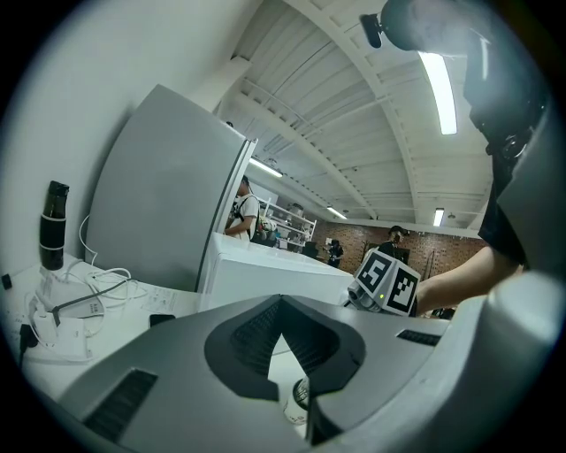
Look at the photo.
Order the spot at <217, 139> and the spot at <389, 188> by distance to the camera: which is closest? spot at <217, 139>
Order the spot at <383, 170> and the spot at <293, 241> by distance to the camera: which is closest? spot at <383, 170>
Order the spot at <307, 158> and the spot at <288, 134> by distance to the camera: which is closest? spot at <288, 134>
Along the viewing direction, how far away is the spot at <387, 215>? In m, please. 3.76
